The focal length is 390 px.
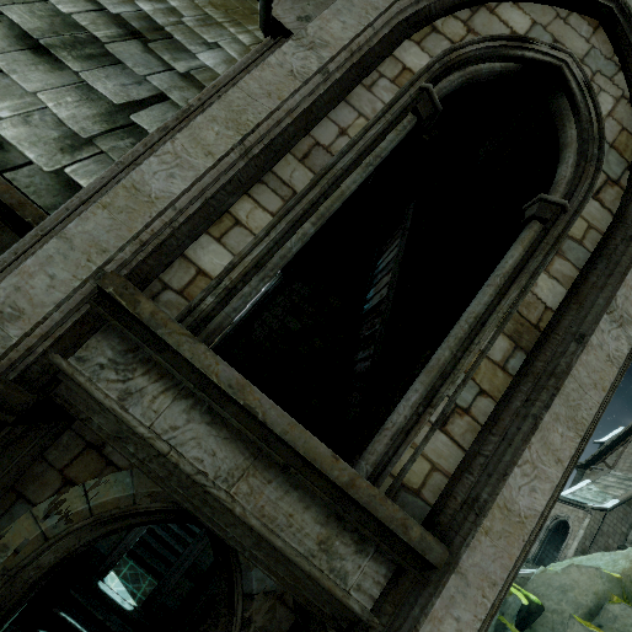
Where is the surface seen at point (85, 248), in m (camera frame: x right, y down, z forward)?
(-1.62, -0.47, 2.86)

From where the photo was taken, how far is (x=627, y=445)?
3372cm

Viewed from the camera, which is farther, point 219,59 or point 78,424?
point 219,59

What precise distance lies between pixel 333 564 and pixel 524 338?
8.01ft

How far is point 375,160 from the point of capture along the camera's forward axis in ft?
12.5

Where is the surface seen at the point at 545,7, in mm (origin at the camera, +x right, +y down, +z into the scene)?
(2589, -3467, 4331)

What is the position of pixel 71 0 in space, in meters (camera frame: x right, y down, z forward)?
(-3.35, -4.34, 5.62)

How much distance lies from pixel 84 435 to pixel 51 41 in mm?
4823

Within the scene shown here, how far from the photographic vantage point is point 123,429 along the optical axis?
9.42 ft

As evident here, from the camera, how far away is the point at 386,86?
380cm

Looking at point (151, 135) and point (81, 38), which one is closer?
point (151, 135)

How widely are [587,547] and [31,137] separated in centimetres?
3692

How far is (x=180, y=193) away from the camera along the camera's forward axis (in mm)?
3046

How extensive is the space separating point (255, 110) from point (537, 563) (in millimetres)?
39283

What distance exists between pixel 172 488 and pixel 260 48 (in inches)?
155

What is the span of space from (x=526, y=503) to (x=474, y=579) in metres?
0.68

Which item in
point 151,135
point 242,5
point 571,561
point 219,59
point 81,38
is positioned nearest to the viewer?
point 151,135

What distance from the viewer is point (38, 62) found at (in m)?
4.81

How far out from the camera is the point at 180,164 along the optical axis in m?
3.09

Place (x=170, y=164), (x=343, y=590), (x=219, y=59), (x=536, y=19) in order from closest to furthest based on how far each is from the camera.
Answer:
(x=343, y=590) → (x=170, y=164) → (x=536, y=19) → (x=219, y=59)

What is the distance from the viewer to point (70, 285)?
280 centimetres

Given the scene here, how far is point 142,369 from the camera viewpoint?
2.93 m

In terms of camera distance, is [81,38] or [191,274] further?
[81,38]
